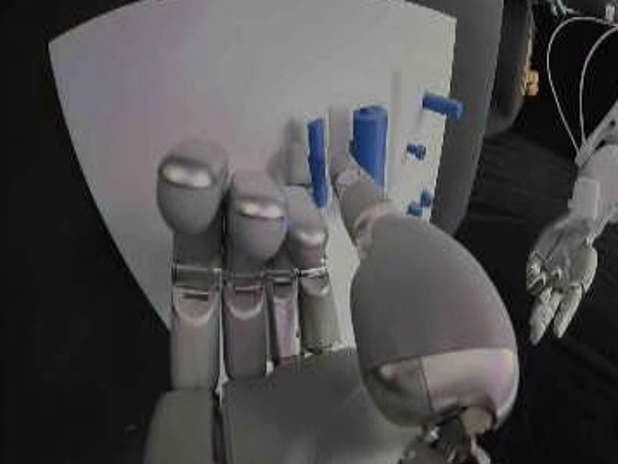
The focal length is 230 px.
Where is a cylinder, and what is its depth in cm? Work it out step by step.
Location: (373, 142)
Edge pixels: (351, 144), (386, 146)
Span in pixels = √((386 - 351)² + (146 - 144)²) = 35 px
Real span ≈ 2.5 cm
Distance from the camera = focal length · real span / span in pixels = 230 · 2.5 / 35 = 16.4 cm
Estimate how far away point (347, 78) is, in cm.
15.6
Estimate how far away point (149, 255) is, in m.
0.097
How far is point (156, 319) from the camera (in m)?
0.111
